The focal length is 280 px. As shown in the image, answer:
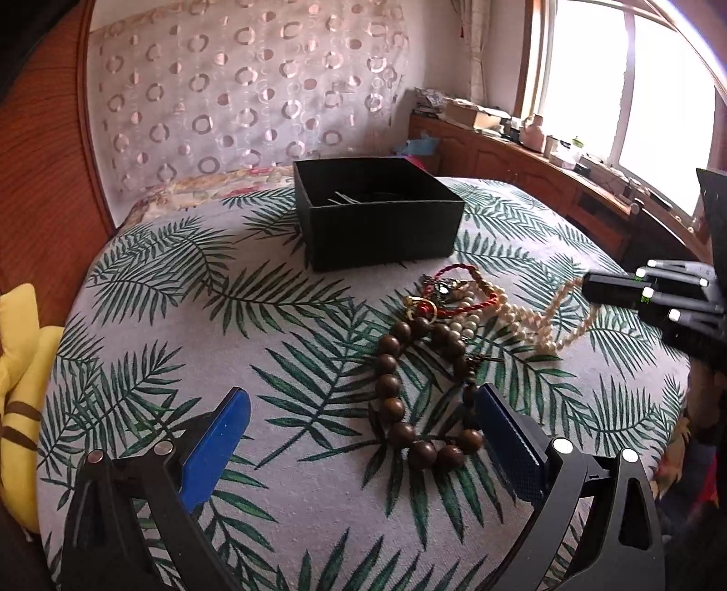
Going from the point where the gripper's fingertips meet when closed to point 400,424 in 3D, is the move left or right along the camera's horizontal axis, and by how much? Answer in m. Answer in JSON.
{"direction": "right", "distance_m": 0.018}

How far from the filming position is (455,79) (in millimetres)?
1611

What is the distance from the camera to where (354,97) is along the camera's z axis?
1.626m

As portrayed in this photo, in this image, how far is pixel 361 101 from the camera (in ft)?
5.445

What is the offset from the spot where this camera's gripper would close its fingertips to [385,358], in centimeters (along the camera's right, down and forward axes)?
(1.3, -0.8, 2.1)

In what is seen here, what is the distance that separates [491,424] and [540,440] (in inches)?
0.94

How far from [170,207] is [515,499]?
4.170ft

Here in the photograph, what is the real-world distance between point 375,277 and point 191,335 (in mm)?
145

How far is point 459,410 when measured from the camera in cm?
14.3

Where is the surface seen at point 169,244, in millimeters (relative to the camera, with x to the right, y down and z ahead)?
(-209, -70, 245)

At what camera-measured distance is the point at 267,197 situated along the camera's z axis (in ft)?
1.061

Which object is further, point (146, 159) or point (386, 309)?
point (146, 159)

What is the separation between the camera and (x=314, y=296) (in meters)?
0.200

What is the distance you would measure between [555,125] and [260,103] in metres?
2.041

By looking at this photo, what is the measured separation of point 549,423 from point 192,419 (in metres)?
0.209

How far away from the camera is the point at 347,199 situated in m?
0.254

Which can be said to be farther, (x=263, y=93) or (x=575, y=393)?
(x=263, y=93)

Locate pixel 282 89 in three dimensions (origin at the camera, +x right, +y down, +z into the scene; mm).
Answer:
(-555, -1514, 1425)

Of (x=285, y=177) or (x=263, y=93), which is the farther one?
(x=263, y=93)

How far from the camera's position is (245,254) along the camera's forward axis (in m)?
0.232

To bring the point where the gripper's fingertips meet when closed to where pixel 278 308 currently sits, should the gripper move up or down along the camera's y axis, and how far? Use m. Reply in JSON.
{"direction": "up", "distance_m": 0.036}

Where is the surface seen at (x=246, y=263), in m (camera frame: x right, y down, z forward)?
(-0.100, -0.039, 0.223)

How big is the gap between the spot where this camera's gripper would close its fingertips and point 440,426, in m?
0.050

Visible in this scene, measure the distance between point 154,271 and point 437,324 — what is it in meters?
0.255

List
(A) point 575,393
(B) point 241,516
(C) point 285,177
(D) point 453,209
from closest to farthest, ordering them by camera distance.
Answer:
(B) point 241,516
(A) point 575,393
(D) point 453,209
(C) point 285,177

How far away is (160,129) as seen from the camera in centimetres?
122.6

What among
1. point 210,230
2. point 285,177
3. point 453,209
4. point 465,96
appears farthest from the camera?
point 465,96
